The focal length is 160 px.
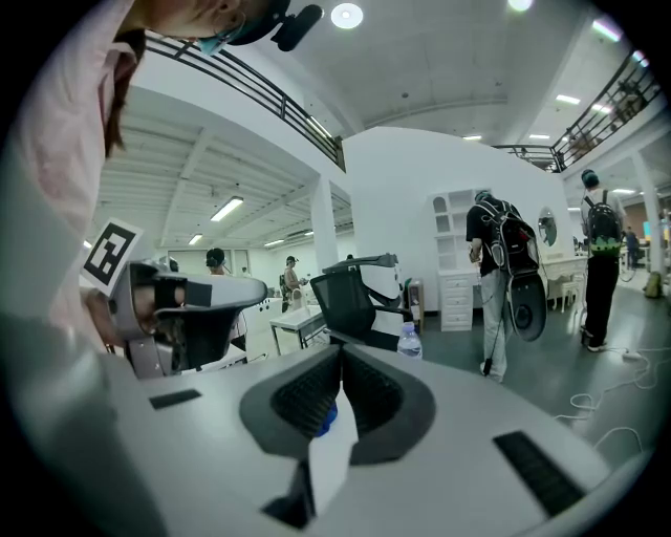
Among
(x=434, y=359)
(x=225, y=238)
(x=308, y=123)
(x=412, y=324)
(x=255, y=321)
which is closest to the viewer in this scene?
(x=412, y=324)

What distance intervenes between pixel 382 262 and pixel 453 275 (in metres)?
1.051

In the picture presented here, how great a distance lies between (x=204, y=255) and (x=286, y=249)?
10.447ft

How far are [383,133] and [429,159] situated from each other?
1057 millimetres

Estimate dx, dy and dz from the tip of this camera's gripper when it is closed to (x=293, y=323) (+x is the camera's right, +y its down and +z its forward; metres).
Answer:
(-0.506, 0.534, 1.416)

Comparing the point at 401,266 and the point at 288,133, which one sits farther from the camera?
the point at 401,266

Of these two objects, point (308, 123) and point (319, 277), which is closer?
point (319, 277)

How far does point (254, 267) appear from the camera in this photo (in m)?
5.556

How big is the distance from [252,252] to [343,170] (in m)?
4.682

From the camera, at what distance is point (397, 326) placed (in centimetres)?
139.4

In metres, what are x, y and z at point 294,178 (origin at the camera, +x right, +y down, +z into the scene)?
(-0.847, -1.520, 2.457)

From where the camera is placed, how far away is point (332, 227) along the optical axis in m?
2.177

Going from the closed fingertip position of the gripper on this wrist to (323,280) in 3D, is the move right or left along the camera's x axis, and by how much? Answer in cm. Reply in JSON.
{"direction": "left", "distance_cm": 13.2}

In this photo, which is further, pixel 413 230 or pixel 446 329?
pixel 413 230

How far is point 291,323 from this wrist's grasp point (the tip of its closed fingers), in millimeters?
1602

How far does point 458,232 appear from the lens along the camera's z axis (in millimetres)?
1874

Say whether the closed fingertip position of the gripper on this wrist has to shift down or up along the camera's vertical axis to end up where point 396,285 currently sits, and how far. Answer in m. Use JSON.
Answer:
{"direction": "down", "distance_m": 0.133}

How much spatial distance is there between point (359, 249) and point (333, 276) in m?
1.723

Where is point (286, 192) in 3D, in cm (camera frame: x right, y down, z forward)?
(-112.8, -148.6, 288.7)

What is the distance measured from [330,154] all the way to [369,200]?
1.292 metres

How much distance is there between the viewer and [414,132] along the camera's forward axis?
217.0 cm

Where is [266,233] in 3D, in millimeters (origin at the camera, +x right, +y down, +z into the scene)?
(-2778, -1210, 5347)

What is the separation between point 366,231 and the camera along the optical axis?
2.748m

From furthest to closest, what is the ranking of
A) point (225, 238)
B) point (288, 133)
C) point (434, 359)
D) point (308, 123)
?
point (225, 238) > point (308, 123) > point (288, 133) > point (434, 359)

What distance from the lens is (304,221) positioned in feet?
16.027

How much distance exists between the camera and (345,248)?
536.1 cm

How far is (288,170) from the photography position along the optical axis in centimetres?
217.2
